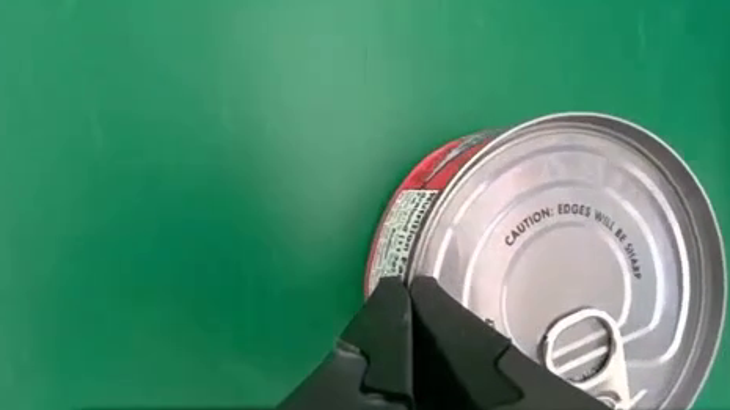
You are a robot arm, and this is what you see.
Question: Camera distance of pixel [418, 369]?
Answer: 8.6 cm

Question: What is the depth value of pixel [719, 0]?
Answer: 17.4 cm

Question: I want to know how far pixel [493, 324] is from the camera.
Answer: 11.2 cm

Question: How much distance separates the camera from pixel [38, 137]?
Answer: 12.0 cm

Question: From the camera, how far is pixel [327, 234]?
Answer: 13.9 cm

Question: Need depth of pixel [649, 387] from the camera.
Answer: 12.4 cm

